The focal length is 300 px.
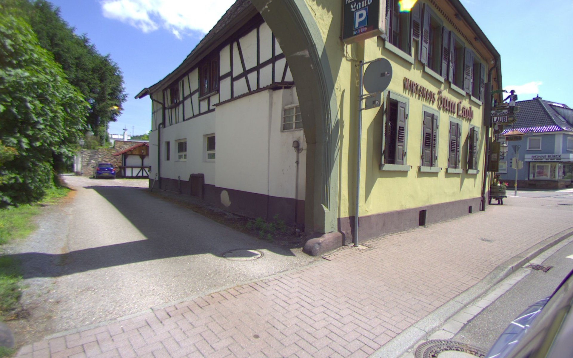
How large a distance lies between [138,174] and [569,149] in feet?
155

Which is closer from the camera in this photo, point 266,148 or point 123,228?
point 123,228

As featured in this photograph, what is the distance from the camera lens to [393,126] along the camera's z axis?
6853 millimetres

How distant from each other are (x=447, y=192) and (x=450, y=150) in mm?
1201

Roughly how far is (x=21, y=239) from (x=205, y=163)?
21.3 feet

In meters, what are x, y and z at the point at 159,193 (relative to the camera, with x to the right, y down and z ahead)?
(-5.32, 0.74, 12.84)

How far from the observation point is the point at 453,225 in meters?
7.86

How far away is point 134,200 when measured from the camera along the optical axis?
10.5 meters

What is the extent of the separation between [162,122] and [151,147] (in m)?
2.54

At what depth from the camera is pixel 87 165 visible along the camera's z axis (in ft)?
102

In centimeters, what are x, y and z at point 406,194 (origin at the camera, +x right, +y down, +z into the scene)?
(296, 43, 707)

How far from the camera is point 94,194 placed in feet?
40.2

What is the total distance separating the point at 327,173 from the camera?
5.18 m

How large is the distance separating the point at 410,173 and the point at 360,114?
264 centimetres

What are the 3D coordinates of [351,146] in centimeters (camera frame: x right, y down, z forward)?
(132, -53, 566)

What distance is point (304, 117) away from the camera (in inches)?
214

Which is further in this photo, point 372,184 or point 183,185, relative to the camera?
point 183,185

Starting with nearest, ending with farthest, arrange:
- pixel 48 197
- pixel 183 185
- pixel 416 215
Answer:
pixel 416 215 → pixel 48 197 → pixel 183 185

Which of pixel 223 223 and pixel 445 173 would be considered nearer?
pixel 223 223

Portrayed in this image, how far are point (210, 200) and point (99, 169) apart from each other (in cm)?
2241

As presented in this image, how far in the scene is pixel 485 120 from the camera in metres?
11.4

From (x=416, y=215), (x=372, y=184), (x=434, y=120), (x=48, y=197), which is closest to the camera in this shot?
(x=372, y=184)

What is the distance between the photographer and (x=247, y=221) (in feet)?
23.4
